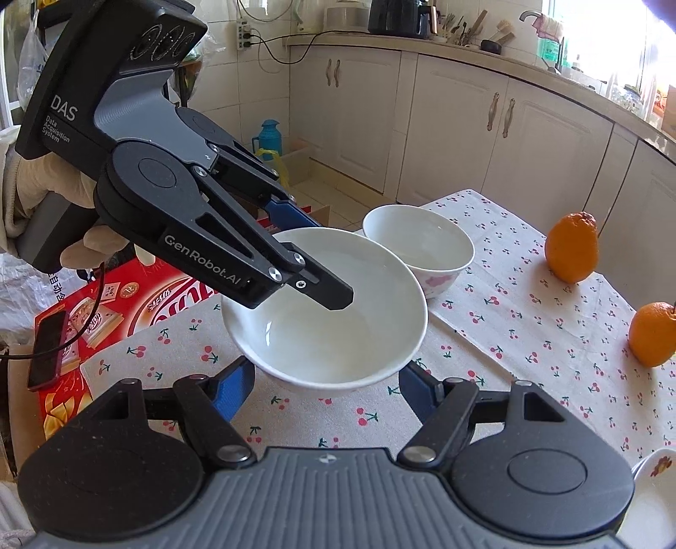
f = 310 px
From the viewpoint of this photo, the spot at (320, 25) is 122.1 centimetres away.
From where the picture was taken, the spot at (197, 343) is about 24.3 centimetres away.
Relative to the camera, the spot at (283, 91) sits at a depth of 152.1 centimetres.
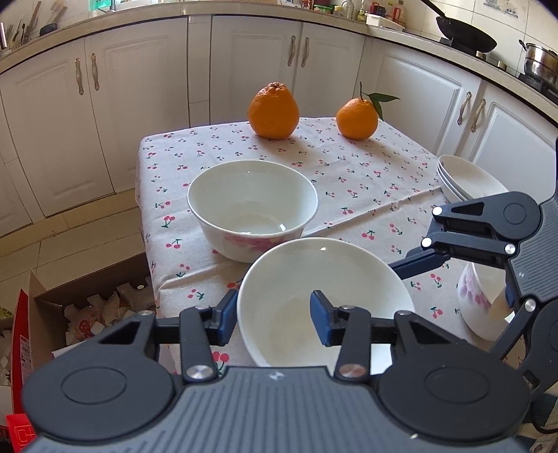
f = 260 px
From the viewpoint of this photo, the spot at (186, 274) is 20.8 centimetres away.
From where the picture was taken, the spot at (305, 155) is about 37.9 centimetres away.
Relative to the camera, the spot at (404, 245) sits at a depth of 26.6 centimetres.
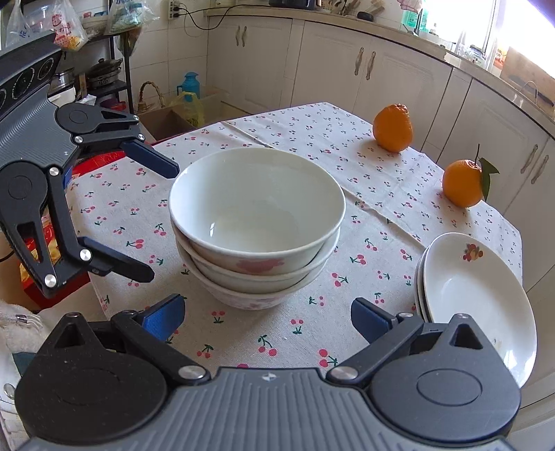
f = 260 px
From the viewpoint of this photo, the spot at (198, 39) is 137.2 centimetres away.
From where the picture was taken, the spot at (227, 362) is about 16.6 centimetres away.
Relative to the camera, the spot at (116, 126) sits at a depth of 18.0 centimetres.
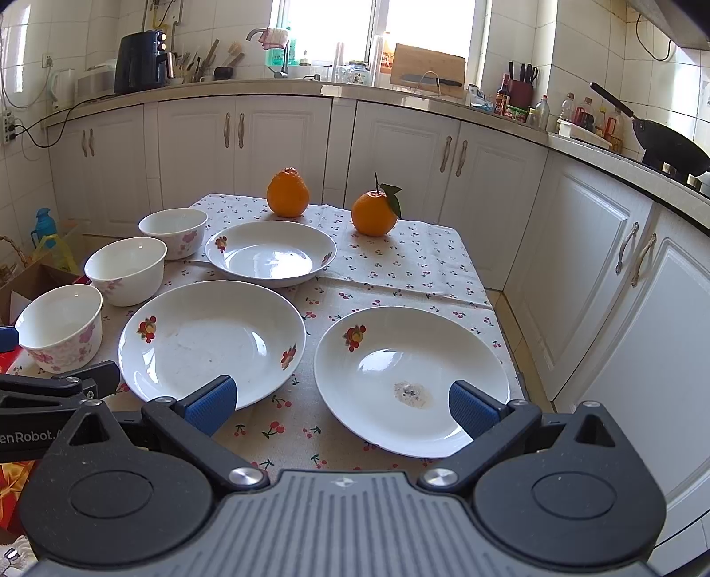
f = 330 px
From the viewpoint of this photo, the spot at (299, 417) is 26.3 centimetres away.
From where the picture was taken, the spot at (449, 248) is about 59.8 centimetres away.
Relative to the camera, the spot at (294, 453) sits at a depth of 23.3 centimetres.
